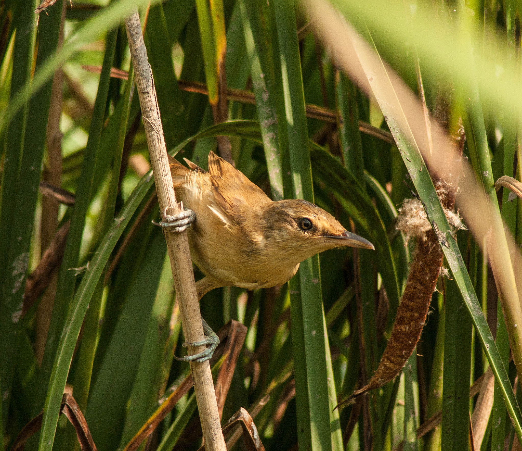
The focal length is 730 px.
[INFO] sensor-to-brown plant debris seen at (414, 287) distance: 29.8 centimeters.
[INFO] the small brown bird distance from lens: 34.6 centimeters.
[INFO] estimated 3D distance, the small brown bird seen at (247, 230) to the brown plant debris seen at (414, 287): 8.7 centimeters.
